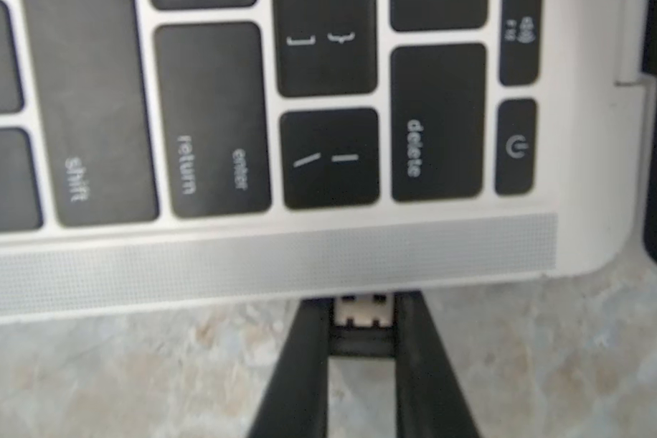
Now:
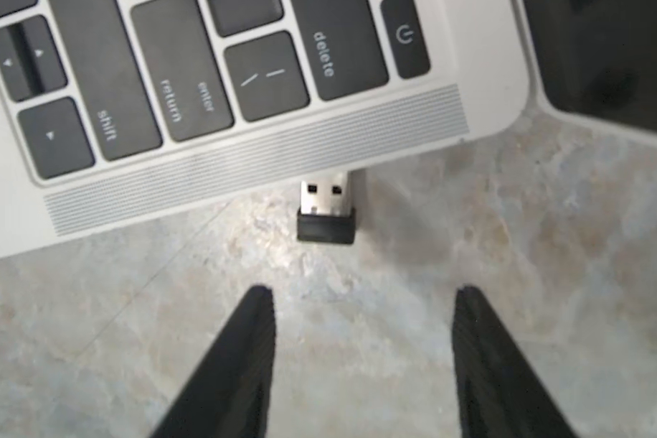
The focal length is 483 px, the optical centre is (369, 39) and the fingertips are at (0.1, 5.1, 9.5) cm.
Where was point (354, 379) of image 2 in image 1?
out of view
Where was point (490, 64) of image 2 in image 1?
[599, 199]
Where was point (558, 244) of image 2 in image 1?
[575, 379]
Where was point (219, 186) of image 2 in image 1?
[227, 285]
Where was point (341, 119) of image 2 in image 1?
[411, 229]
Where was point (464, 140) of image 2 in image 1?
[546, 276]
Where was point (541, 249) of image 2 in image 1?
[557, 382]
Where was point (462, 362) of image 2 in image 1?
out of view
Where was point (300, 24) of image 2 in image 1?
[393, 105]
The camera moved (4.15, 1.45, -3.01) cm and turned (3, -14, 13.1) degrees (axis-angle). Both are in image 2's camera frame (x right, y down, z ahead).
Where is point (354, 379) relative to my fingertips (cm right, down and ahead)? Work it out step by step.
In image 1: out of view, so can't triangulate
Estimated depth ≈ 13.3 cm
Right of the camera ≈ -0.4 cm
Down from the camera ≈ 8.7 cm
From the fingertips = (right, down, depth) - fingertips = (-0.4, 8.7, 13.3) - (0.1, 5.1, 9.5) = (-0.5, 3.6, 3.8) cm
Is that point where the fingertips would close? no
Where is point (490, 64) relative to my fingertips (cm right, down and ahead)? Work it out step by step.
In image 1: (599, 199)
Lens distortion: small
With the camera's turn undone = (599, 199) rotated by (-3, 14, -13.1) degrees = (815, 176)
Disparity in x = 815 - 490 = 325 px
Pixels from centre = 815 - 369 = 446 px
Depth = (focal length · move right - pixels from centre · move ahead) / disparity = (483 · 4.15 - 446 · (-3.01)) / 325 = (2004.45 - (-1342.46)) / 325 = 3346.91 / 325 = 10.3 cm
Right of the camera = (x - centre x) · depth / focal length = (490 - 369) · 10.3 / 483 = 2.6 cm
Down from the camera = (y - centre y) · depth / focal length = (64 - 39) · 10.3 / 483 = 0.5 cm
From the fingertips = (right, down, depth) - fingertips = (2.6, 0.5, 10.3) - (0.1, 5.1, 9.5) = (2.5, -4.6, 0.8) cm
Is that point where the fingertips would close? no
